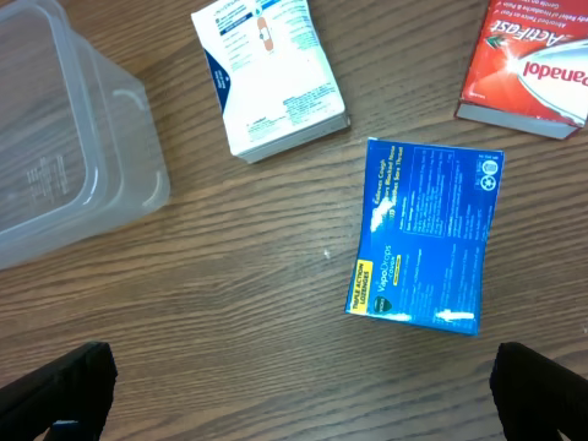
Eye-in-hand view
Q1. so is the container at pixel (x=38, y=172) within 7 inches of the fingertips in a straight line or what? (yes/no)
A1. No.

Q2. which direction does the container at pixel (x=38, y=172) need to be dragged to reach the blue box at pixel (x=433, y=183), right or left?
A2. right

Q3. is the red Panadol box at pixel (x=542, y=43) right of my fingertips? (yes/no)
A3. Yes.

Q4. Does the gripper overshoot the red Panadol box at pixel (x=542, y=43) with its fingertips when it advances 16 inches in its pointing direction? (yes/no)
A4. Yes.

